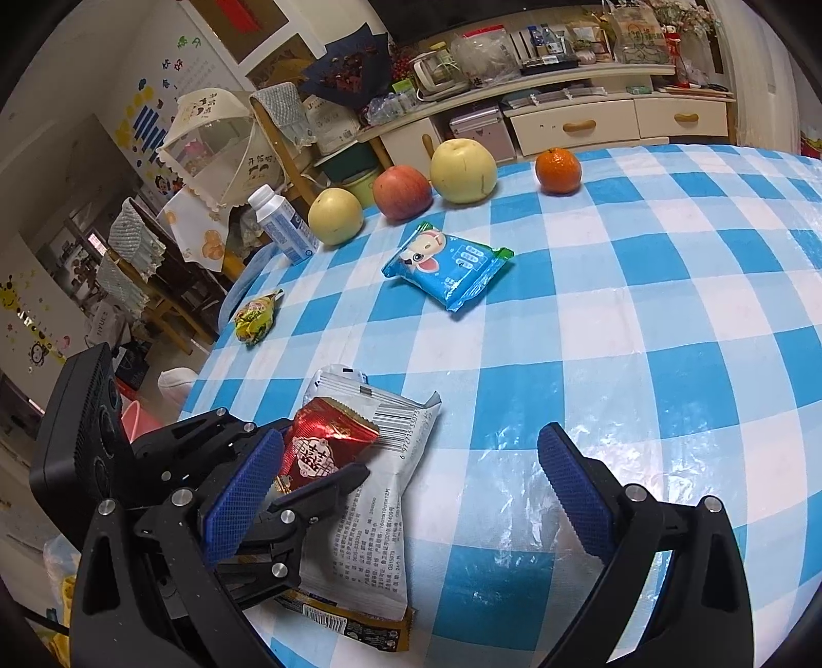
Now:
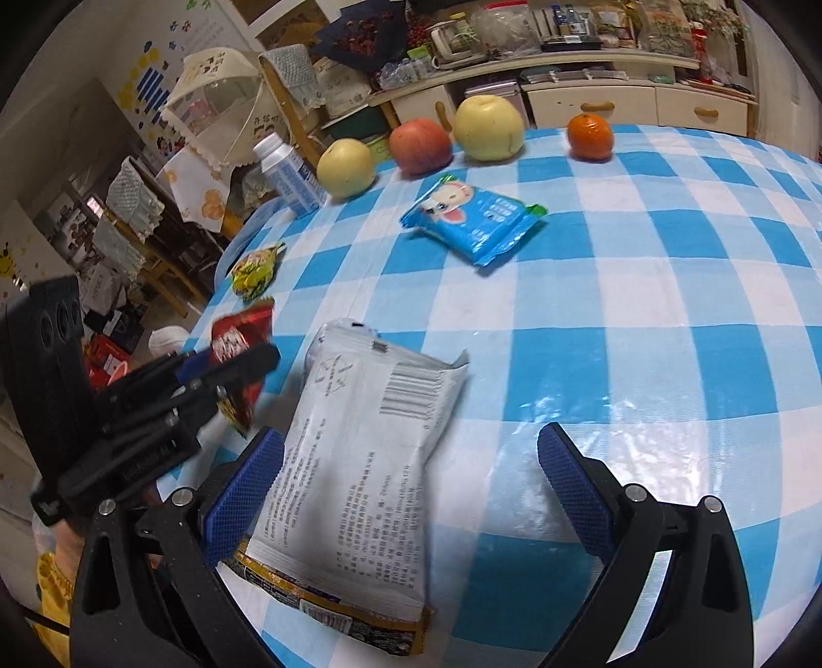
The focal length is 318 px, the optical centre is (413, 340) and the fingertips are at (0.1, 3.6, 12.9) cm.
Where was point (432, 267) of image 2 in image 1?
[412, 313]
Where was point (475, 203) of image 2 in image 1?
[448, 251]
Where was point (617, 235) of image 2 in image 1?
[580, 268]
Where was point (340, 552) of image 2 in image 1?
[335, 562]
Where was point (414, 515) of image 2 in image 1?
[394, 529]
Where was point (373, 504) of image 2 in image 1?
[363, 521]
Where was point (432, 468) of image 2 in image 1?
[411, 492]
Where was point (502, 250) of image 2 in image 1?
[470, 296]
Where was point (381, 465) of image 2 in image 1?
[369, 489]
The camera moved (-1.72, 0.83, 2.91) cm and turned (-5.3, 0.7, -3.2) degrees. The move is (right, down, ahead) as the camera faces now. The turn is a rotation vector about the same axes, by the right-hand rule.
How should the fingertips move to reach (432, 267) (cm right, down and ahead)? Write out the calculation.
In image 1: (412, 313)
Lens distortion: small
Corrected for the turn = (412, 313) rotated by (5.3, -0.7, 3.2) degrees = (410, 283)
Disparity in x = 410 - 432 = -22 px
Pixels from centre = 410 - 413 = -3 px
Depth = (focal length · move right - pixels from centre · move ahead) / disparity = (318 · (-1.72) - (-3) · 2.91) / (-22) = (-546.96 - (-8.73)) / (-22) = -538.23 / (-22) = 24.5 cm
Right of the camera = (x - centre x) · depth / focal length = (432 - 413) · 24.5 / 318 = 1.5 cm
Down from the camera = (y - centre y) · depth / focal length = (267 - 340) · 24.5 / 318 = -5.6 cm
Offset = (right, down, depth) - fingertips = (1.5, -5.6, 24.5) - (0.1, 3.6, 12.9) = (1.4, -9.2, 11.6) cm
Between the fingers? no
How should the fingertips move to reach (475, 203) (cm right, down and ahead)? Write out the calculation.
In image 1: (448, 251)
Lens distortion: too large to triangulate
Depth ≈ 22.7 cm
Right of the camera ≈ 4.8 cm
Down from the camera ≈ -10.6 cm
Offset = (right, down, depth) - fingertips = (4.8, -10.6, 22.7) - (0.1, 3.6, 12.9) = (4.7, -14.2, 9.8) cm
Between the fingers? no
